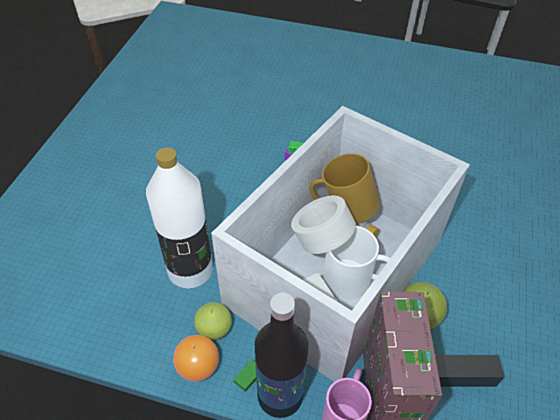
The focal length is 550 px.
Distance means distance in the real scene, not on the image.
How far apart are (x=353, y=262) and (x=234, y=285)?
0.871ft

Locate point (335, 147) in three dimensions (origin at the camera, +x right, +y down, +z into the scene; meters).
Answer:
(0.110, -0.123, 1.078)

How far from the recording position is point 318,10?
3.116 meters

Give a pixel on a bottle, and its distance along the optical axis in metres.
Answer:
[281, 360], 0.732 metres

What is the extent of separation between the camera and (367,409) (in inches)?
32.04

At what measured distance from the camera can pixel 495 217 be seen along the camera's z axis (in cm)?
115.5

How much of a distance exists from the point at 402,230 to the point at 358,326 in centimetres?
39.1

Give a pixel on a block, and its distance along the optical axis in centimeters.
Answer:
[469,370], 89.6 centimeters

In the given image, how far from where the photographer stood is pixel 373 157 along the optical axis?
1.062m

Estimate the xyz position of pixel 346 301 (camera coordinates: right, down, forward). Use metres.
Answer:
(0.125, 0.170, 1.019)

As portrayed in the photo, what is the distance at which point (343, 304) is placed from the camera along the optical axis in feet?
3.331

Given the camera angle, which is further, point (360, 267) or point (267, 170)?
point (267, 170)

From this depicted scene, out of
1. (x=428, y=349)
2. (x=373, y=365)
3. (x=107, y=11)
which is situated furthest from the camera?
(x=107, y=11)

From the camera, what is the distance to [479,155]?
4.177 ft

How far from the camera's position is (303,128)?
4.356 ft

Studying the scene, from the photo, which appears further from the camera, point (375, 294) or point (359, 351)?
point (359, 351)

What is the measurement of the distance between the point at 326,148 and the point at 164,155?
1.122 ft

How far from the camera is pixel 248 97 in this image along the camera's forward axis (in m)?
1.400

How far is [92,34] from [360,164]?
1.649 m
